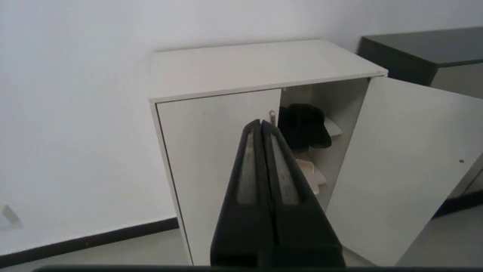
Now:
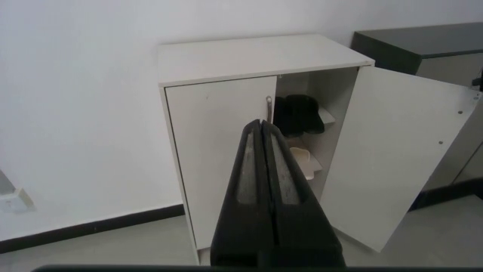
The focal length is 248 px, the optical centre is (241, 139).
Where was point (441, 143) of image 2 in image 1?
[461, 161]
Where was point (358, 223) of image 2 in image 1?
[365, 240]
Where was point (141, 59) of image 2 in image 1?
[133, 67]
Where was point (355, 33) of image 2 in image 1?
[363, 38]
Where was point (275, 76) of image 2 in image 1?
[279, 89]
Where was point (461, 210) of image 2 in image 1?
[470, 221]
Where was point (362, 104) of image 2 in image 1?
[373, 117]
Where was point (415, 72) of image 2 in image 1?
[430, 82]
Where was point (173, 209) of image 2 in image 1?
[167, 223]
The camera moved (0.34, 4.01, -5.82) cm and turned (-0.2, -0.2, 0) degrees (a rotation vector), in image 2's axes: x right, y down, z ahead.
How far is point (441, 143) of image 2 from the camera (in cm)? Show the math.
In image 1: (461, 161)
Lens distortion: small
Corrected for the turn = (461, 161) rotated by (0.2, 0.2, 0) degrees = (462, 160)
Parallax in x = 462 - 441 = 21 px
Pixels from centre = 462 - 241 = 221 px
Depth = (focal length * move right - pixels from centre * move ahead) / parallax = (248 * 0.34 - 221 * (-5.82)) / 21 = (84.32 - (-1286.22)) / 21 = 1370.54 / 21 = 65.3 cm
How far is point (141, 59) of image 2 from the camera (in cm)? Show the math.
In image 1: (133, 67)
Lens distortion: small
Corrected for the turn = (133, 67) rotated by (0.2, 0.2, 0) degrees = (134, 66)
Parallax in x = 134 - 141 = -7 px, too small to triangulate
Depth by eye: about 77.7 cm
